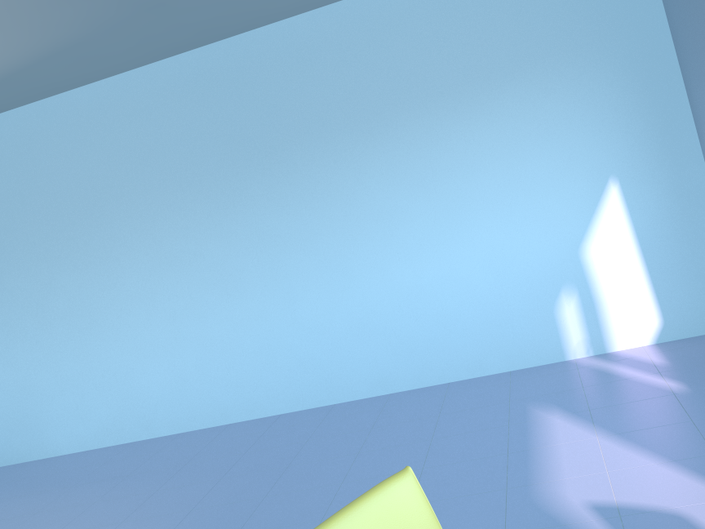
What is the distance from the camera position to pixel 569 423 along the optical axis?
3.32 m

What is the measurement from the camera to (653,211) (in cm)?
412

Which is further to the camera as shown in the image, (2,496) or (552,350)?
(2,496)

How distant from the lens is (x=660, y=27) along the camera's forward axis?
13.5ft

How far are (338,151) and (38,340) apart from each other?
103 inches

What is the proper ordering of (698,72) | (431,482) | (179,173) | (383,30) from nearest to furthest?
(431,482) < (698,72) < (383,30) < (179,173)

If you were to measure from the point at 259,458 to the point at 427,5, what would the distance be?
9.45ft

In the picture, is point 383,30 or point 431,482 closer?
point 431,482

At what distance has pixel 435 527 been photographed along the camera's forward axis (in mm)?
1392

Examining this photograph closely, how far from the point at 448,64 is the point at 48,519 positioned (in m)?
3.47

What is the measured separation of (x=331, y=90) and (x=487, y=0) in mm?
1104

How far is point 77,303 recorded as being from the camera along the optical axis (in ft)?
17.0

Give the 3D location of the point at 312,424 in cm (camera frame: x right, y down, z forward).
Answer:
(-24, 98, 443)

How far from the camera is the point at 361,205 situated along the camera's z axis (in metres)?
4.57

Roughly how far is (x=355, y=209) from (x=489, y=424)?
165 cm

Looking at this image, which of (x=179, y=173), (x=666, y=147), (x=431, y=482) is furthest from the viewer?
(x=179, y=173)

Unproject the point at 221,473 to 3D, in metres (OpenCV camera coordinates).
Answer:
(-0.71, 1.14, 3.99)

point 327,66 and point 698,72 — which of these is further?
point 327,66

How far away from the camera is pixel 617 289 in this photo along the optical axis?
4.18 meters

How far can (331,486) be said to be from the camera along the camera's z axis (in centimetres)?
335

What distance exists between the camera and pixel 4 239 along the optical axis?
17.3ft

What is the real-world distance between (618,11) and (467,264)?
1.73m

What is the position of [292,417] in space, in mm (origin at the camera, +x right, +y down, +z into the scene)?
(-387, 990, 4718)
